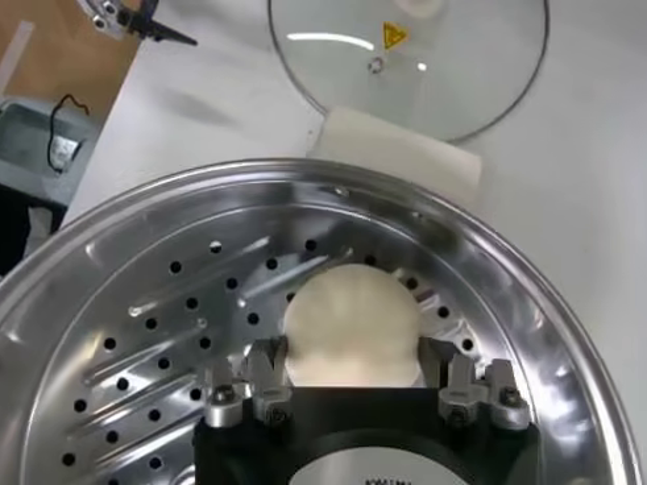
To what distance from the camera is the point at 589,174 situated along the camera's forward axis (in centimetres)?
42.2

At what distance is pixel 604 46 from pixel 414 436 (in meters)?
0.485

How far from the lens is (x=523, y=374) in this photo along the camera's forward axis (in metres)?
0.235

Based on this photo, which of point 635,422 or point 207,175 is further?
point 635,422

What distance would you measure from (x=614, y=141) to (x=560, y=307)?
1.118 feet

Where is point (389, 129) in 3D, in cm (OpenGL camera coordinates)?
(3.2, 5.5, -21.1)

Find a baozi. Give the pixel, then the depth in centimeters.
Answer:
(351, 323), 22.6 centimeters

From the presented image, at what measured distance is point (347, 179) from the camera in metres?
0.180

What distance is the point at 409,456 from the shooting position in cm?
12.5

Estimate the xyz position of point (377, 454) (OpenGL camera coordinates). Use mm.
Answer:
(16, -63, -127)

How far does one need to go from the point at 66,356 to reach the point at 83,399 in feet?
0.086

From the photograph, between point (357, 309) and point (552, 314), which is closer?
point (552, 314)

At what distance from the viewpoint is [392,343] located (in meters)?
0.225

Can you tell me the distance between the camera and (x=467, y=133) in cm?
42.0

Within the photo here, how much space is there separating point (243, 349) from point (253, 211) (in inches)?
3.01

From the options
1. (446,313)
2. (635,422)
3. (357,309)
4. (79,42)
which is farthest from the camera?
(79,42)

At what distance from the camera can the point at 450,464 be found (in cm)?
12.8

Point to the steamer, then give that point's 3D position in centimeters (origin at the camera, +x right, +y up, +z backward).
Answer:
(523, 303), at (9.4, -2.9, -20.0)

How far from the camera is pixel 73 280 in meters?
0.204
